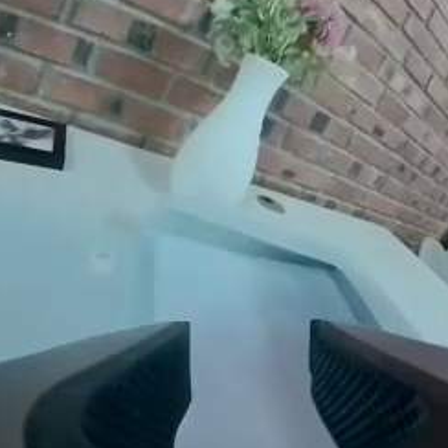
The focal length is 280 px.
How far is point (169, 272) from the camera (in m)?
0.221
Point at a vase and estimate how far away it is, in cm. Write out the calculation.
Location: (213, 168)
Opposite edges: (203, 199), (252, 55)
Apparent span = √((252 - 203)² + (199 - 55)²) = 152 px
True span ≈ 18.2 cm
Depth = focal length × true span / apparent span = 280 × 18.2 / 152 = 33.5 cm
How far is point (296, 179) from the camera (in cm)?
63.1
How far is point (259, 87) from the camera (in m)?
0.311
